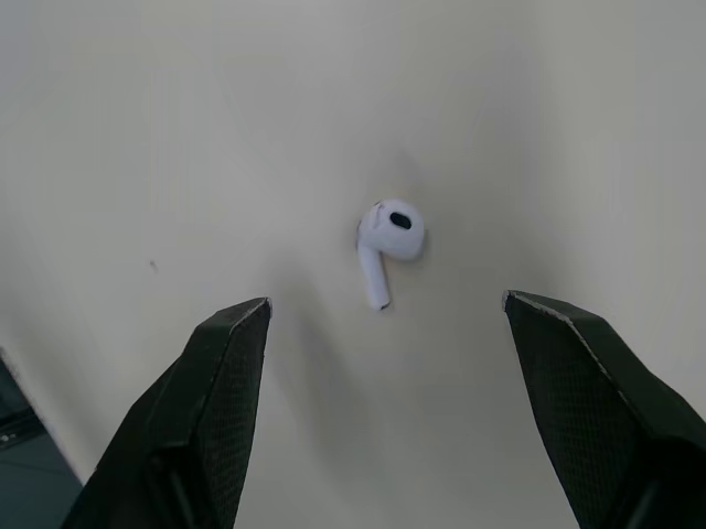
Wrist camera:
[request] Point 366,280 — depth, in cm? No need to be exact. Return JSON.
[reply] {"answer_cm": 12}
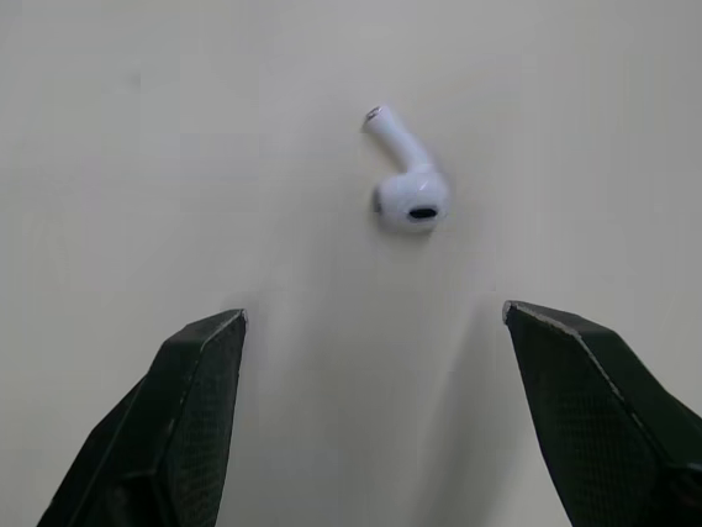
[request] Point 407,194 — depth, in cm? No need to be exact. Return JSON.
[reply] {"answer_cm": 11}
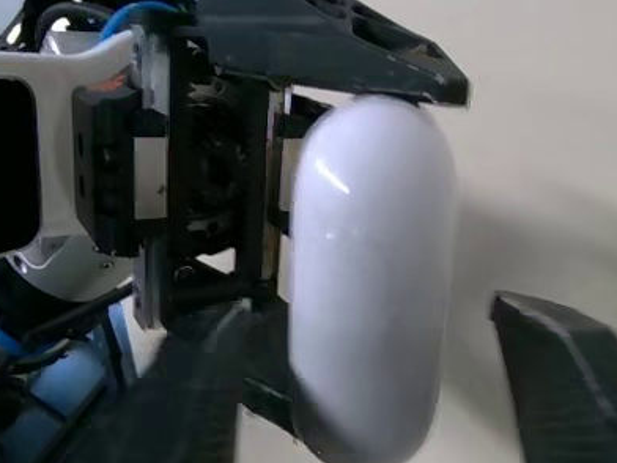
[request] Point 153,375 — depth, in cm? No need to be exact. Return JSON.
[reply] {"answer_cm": 7}
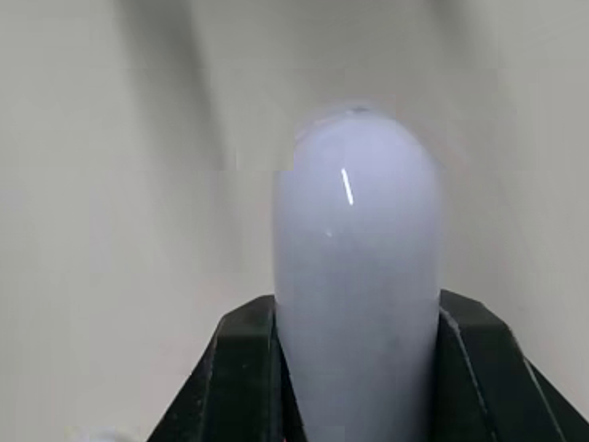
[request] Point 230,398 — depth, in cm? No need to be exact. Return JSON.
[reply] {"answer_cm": 7}
